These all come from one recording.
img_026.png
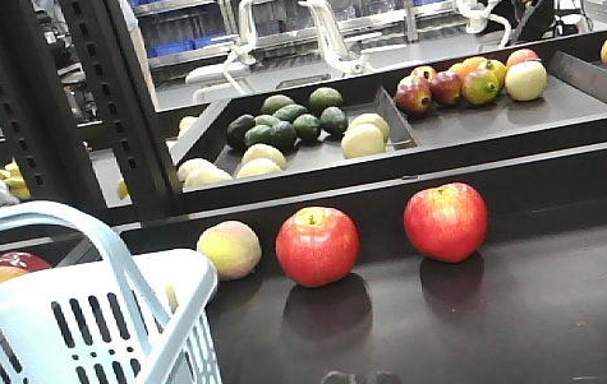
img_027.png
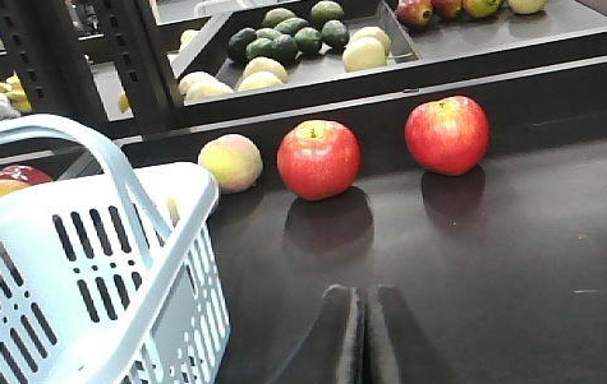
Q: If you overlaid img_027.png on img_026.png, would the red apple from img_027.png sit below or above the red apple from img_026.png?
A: Above.
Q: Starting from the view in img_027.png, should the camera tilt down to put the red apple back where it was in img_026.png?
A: No.
